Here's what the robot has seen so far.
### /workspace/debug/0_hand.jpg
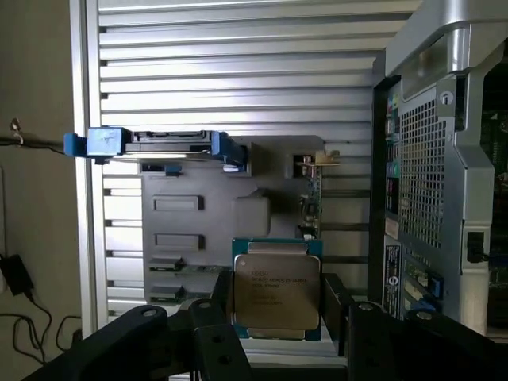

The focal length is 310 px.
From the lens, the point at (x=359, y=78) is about 35 cm away.
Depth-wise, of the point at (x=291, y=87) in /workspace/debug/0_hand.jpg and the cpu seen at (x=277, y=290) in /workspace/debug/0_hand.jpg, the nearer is the cpu seen at (x=277, y=290) in /workspace/debug/0_hand.jpg.
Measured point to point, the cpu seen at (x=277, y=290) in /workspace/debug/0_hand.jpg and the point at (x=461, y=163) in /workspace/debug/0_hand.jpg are 15 cm apart.
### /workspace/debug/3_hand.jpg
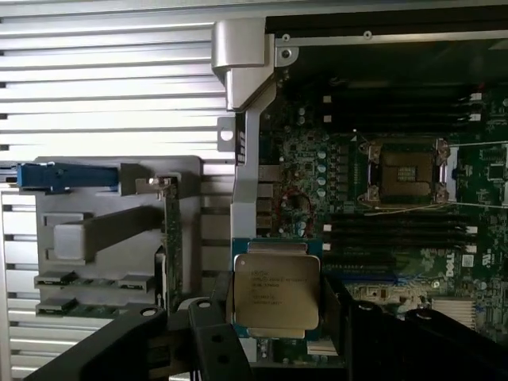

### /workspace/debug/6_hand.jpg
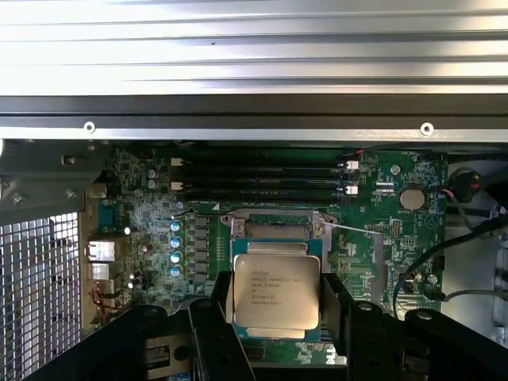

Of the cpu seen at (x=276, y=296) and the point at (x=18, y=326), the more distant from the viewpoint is the point at (x=18, y=326).
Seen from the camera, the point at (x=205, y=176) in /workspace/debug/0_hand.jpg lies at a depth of 37 cm.
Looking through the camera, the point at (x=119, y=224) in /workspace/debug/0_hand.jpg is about 40 cm away.
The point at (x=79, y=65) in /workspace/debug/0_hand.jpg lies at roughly 38 cm from the camera.
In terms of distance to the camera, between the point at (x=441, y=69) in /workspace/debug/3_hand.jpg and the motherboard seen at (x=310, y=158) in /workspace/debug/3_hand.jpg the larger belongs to the motherboard seen at (x=310, y=158) in /workspace/debug/3_hand.jpg.
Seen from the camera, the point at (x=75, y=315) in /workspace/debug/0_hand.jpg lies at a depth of 131 cm.
